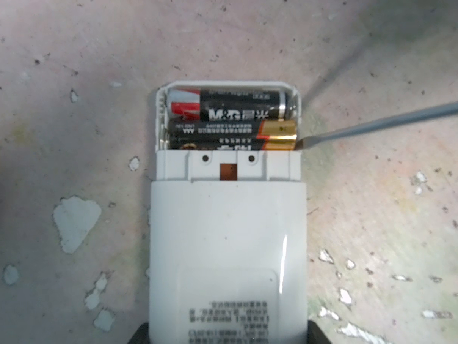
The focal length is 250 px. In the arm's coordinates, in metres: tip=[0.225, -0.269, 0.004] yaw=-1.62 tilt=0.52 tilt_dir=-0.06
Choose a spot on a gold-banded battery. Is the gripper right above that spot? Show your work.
Gold-banded battery: at (230, 135)
Going straight down, the gripper lands at: (223, 333)
Gap right in the picture ≈ 0.003 m
Gap up in the picture ≈ 0.066 m
Picture right, in the arm's axes = (cos(yaw), sin(yaw)) = (cos(-1.62), sin(-1.62)) = (-0.049, -0.999)
Picture up, in the arm's axes = (-sin(yaw), cos(yaw)) = (0.999, -0.049)
Move = gap right × picture right + gap up × picture up = 0.003 × (-0.049, -0.999) + 0.066 × (0.999, -0.049) = (0.066, -0.006) m
Goal = tip + move = (0.225, -0.269) + (0.066, -0.006) = (0.291, -0.275) m
Length of the move = √(0.066² + (-0.006)²) = 0.066 m
Lined up (within 0.02 m)? 0.066 ≥ 0.02, so no
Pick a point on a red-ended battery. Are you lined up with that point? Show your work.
Red-ended battery: at (226, 104)
Going straight down, the gripper lands at: (223, 333)
Gap right in the picture ≈ 0.001 m
Gap up in the picture ≈ 0.077 m
Picture right, in the arm's axes = (cos(yaw), sin(yaw)) = (cos(-1.62), sin(-1.62)) = (-0.049, -0.999)
Picture up, in the arm's axes = (-sin(yaw), cos(yaw)) = (0.999, -0.049)
Move = gap right × picture right + gap up × picture up = 0.001 × (-0.049, -0.999) + 0.077 × (0.999, -0.049) = (0.077, -0.005) m
Goal = tip + move = (0.225, -0.269) + (0.077, -0.005) = (0.302, -0.274) m
Length of the move = √(0.077² + (-0.005)²) = 0.077 m
Lined up (within 0.02 m)? 0.077 ≥ 0.02, so no
